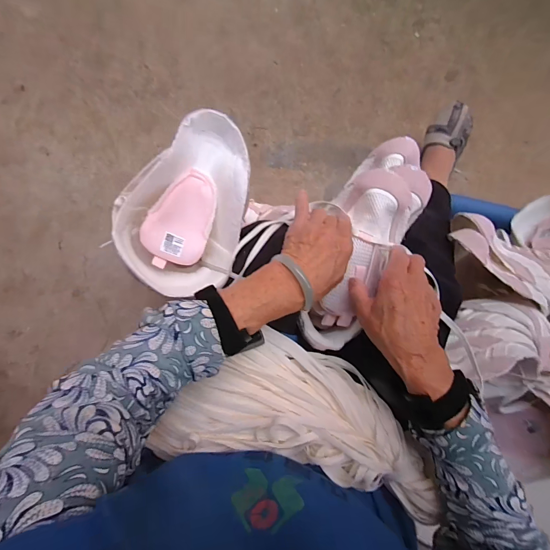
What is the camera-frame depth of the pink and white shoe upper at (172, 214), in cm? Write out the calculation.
Edges: (189, 113), (189, 296)
Actual size parallel to the image plane ≈ 22.9 cm
Size in the image = 296 − 113 = 183 px
Focal length ≈ 340 px
Distance from the camera = focal length × actual size / size in the image = 340 × 22.9 / 183 = 42.5 cm
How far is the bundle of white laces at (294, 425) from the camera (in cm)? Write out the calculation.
Edges: (150, 432), (439, 503)
Actual size parallel to the image plane ≈ 34.0 cm
Size in the image = √((439 − 150)² + (503 − 432)²) = 298 px
Distance from the camera = focal length × actual size / size in the image = 340 × 34.0 / 298 = 38.8 cm
